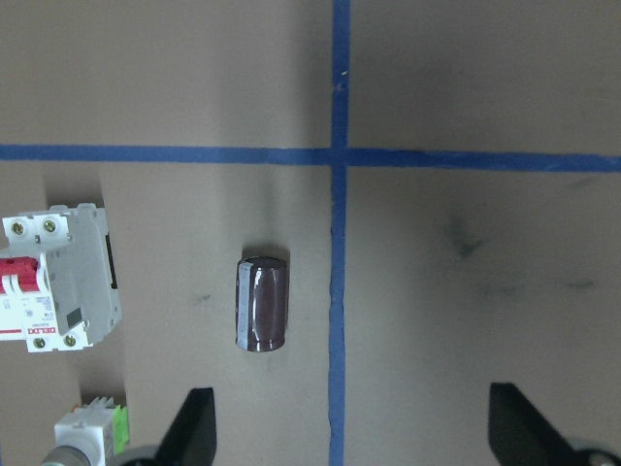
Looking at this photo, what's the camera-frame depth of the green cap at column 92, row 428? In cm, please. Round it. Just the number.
27

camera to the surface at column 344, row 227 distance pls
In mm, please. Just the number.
278

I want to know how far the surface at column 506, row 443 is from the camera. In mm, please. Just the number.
132

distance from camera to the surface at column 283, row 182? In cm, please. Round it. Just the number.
27

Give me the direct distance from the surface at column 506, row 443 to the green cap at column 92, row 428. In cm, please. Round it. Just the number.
24

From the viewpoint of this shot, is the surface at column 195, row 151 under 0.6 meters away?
yes

